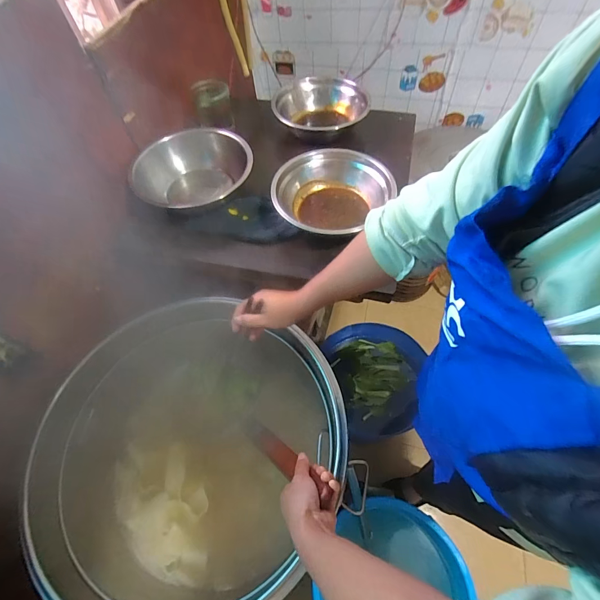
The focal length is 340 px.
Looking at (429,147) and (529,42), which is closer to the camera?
(529,42)

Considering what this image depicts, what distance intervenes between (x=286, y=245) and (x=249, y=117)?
1.683 feet

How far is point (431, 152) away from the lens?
4.378 feet

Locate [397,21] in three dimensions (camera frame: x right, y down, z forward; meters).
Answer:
(0.327, -0.934, 1.129)

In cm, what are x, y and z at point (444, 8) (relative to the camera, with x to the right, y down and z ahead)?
(45.9, -92.8, 107.3)

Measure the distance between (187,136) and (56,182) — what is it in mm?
297

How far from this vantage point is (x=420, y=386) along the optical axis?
0.57 m

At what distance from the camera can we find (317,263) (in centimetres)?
67.1

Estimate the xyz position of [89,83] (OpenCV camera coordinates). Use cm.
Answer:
(-38.0, -39.2, 60.9)

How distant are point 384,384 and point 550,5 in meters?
1.23

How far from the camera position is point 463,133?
134.3 cm

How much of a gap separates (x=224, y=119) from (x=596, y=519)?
106.8 cm

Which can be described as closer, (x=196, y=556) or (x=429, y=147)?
(x=196, y=556)

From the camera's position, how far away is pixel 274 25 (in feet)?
4.09

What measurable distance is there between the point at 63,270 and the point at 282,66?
1.19m

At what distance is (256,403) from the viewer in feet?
2.59

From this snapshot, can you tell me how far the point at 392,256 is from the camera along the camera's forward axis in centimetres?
41.4

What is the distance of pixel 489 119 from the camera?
131.8cm

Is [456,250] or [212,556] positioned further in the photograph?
[212,556]

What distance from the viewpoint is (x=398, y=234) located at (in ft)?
1.30

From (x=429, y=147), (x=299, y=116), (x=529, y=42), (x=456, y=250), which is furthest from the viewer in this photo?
(x=429, y=147)

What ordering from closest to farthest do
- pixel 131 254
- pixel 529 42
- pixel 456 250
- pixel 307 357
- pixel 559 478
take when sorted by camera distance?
1. pixel 559 478
2. pixel 456 250
3. pixel 307 357
4. pixel 131 254
5. pixel 529 42

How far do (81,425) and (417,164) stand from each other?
1.38m
